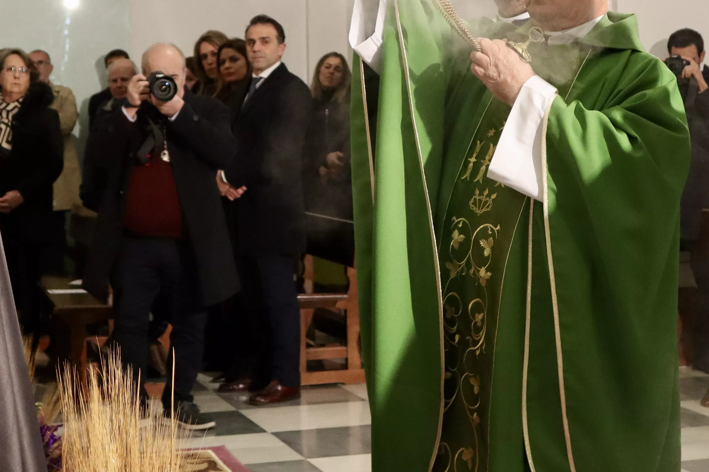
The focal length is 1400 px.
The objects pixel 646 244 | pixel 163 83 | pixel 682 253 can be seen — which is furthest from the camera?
pixel 682 253

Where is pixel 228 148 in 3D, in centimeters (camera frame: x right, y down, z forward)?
(-58, -41, 654)

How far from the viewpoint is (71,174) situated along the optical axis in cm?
964

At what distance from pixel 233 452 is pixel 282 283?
1.26 meters

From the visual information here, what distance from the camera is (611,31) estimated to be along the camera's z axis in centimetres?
301

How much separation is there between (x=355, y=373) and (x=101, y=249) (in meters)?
1.65

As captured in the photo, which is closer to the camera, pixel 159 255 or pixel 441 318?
pixel 441 318

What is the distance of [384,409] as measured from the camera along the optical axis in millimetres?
2974

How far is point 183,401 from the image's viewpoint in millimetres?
6678

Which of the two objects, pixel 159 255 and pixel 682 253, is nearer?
pixel 159 255

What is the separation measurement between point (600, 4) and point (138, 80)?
150 inches

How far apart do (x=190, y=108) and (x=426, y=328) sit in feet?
12.2

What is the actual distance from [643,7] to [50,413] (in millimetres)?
4308

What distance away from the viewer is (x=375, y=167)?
302 cm

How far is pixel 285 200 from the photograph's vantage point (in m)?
6.95

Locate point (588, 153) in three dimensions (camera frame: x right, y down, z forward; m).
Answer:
(0.47, -0.17, 2.80)

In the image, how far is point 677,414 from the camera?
299 centimetres

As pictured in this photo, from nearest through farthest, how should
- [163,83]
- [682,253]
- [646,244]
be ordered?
[646,244]
[163,83]
[682,253]

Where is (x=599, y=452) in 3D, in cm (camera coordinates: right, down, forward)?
(49, 43, 284)

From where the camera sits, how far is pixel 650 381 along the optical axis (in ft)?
9.43

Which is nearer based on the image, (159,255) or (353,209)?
(353,209)

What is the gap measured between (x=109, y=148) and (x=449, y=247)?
370 cm

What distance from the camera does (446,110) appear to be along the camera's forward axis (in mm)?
3183
